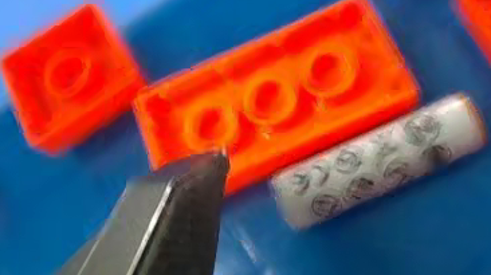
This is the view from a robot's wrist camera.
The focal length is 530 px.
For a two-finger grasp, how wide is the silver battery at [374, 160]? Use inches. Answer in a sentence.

To fit around the silver battery at [374, 160], the fingers should spread 0.6 inches.

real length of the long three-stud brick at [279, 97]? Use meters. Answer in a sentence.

The overall length of the long three-stud brick at [279, 97] works out to 0.065 meters.

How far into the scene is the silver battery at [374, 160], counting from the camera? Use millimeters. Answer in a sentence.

The silver battery at [374, 160] sits 123 millimeters from the camera.

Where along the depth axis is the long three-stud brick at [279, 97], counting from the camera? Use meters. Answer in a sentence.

The long three-stud brick at [279, 97] is at a depth of 0.133 meters.

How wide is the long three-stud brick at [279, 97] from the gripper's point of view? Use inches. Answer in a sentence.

A grasp on the long three-stud brick at [279, 97] requires a jaw opening of about 1.3 inches.

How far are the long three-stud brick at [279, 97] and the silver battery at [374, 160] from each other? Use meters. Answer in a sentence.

Between the long three-stud brick at [279, 97] and the silver battery at [374, 160], the distance is 0.029 meters.

